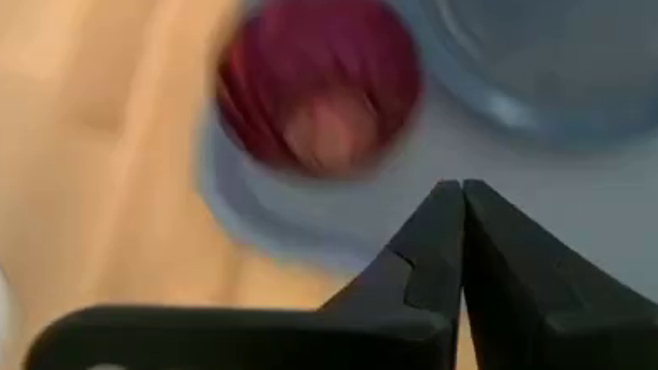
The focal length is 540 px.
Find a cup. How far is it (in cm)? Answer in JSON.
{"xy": [322, 102], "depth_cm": 24.1}
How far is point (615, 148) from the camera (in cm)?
36.5
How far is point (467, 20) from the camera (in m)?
0.378
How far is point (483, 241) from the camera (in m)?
0.082
